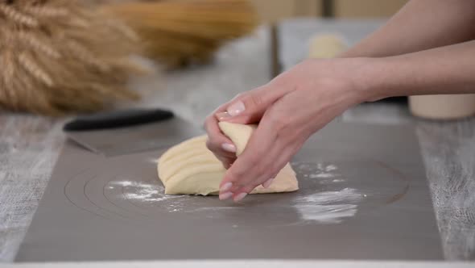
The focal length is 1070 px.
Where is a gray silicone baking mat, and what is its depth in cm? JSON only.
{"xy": [280, 226], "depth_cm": 102.9}
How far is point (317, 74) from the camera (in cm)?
101.0
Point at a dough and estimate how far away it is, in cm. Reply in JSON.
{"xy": [208, 169], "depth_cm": 110.7}
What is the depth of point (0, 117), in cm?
142.9
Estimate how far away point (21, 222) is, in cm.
105.8
